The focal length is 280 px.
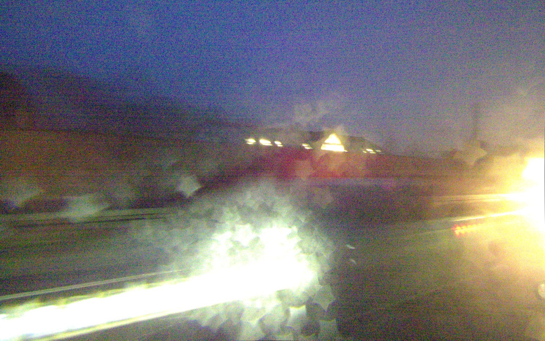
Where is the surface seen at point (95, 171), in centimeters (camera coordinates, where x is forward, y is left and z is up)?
(558, 358, 3)

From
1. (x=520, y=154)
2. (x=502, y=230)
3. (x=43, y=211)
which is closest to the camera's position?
(x=502, y=230)

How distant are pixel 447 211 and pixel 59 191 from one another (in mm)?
6387

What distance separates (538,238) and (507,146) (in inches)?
461

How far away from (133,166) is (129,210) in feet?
4.23

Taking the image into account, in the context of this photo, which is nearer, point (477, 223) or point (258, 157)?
point (477, 223)

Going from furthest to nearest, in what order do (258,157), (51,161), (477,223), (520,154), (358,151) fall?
(520,154)
(358,151)
(258,157)
(51,161)
(477,223)

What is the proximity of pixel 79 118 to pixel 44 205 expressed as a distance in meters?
1.69

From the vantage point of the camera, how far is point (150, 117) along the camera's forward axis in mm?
5977

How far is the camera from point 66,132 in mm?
5321

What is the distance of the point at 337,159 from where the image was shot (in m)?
8.79

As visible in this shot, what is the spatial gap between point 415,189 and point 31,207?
6430 mm

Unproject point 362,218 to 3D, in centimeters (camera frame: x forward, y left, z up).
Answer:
(308, -97, -49)

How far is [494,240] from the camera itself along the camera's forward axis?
3.69 metres

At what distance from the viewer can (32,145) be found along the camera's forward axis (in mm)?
5079

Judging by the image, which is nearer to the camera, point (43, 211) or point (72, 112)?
point (43, 211)

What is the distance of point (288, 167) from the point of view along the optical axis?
7813 millimetres

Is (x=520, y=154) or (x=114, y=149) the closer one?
(x=114, y=149)

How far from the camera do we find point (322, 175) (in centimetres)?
853

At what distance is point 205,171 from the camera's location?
671 centimetres

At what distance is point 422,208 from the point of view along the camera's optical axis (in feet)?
10.7

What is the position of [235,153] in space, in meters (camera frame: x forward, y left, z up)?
(7.03, 0.98, 0.46)

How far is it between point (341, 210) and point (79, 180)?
5064 millimetres
